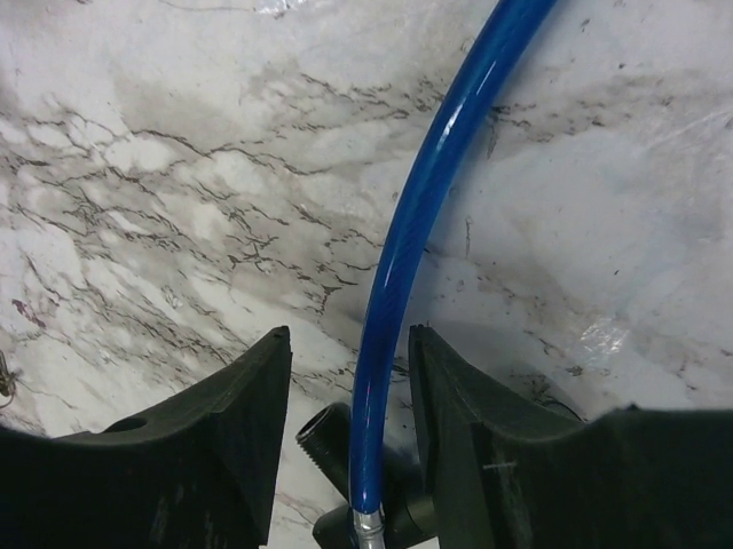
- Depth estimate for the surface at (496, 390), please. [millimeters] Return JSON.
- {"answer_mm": 89}
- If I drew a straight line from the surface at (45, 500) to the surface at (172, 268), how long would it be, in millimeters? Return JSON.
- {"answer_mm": 161}
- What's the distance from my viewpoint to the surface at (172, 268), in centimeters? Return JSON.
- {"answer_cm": 19.2}
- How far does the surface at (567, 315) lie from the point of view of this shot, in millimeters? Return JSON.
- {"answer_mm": 139}
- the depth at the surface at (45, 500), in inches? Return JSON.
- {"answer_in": 1.7}
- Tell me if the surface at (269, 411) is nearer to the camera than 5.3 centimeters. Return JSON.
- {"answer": false}
